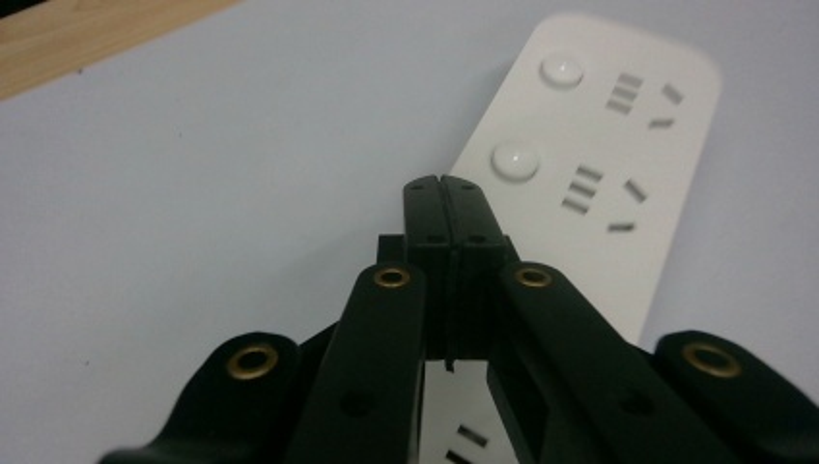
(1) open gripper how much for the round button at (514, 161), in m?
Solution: 0.015 metres wide.
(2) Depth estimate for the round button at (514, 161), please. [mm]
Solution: It's roughly 134 millimetres from the lens.
